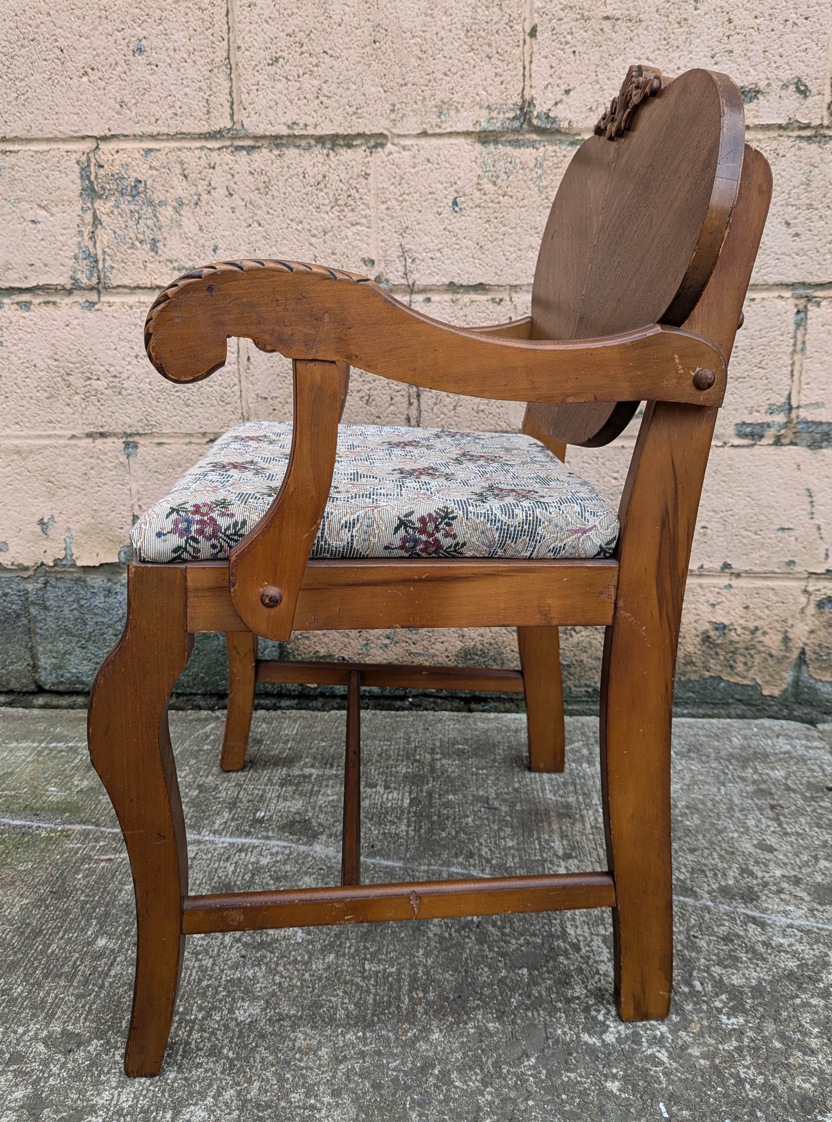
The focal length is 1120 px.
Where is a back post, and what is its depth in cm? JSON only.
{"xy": [654, 631], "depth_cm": 98.2}
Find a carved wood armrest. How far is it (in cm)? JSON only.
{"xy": [414, 341], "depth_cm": 87.2}
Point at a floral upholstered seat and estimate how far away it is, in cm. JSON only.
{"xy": [388, 498], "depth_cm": 95.9}
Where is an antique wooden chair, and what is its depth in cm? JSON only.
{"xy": [534, 579], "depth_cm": 96.1}
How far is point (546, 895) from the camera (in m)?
1.00
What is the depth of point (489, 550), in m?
0.95
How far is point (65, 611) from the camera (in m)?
1.72
